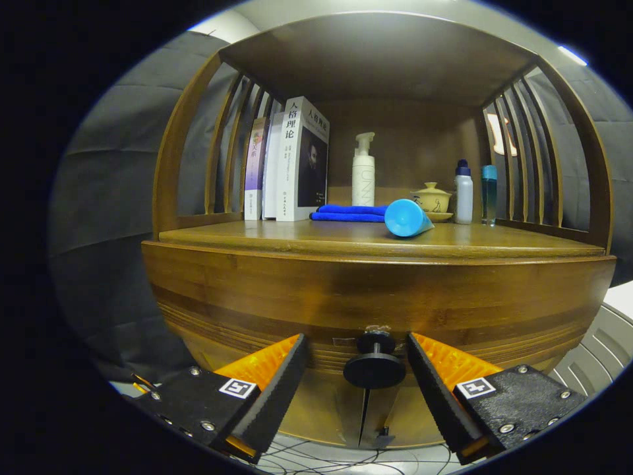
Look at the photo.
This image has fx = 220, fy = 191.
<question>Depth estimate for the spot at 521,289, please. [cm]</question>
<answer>Approx. 10.1 cm.</answer>
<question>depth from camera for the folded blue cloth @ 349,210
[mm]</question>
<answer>Approx. 352 mm.</answer>
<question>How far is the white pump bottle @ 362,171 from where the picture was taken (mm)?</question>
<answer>Approx. 378 mm.</answer>
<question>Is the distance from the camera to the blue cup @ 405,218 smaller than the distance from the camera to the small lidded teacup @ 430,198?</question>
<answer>Yes.</answer>
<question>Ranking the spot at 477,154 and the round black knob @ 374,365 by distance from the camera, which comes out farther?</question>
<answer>The spot at 477,154.</answer>
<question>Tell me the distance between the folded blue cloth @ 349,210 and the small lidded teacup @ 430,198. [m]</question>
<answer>Approx. 0.149 m.</answer>
